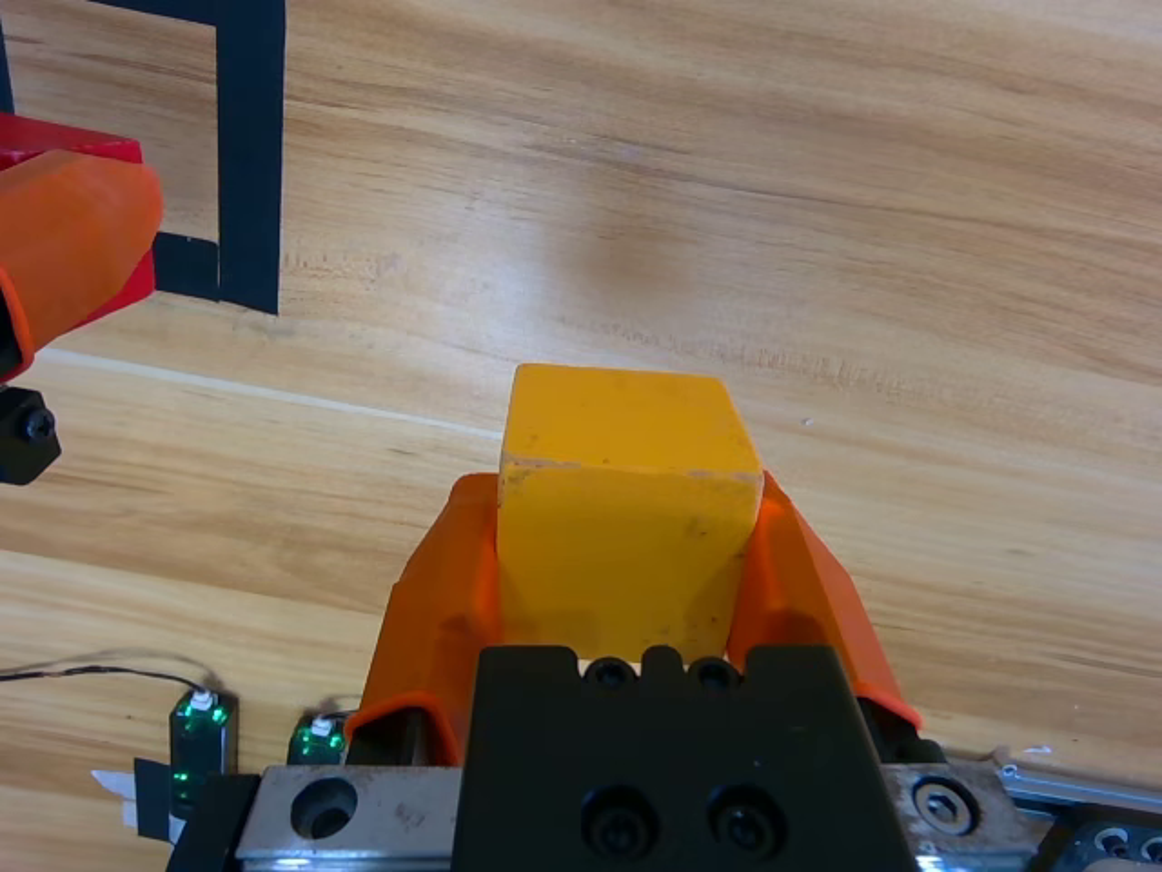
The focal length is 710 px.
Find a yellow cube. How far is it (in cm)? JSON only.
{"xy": [630, 471], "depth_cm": 11.2}
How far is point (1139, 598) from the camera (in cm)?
28.0
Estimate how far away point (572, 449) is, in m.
0.11
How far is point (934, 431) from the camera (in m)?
0.25
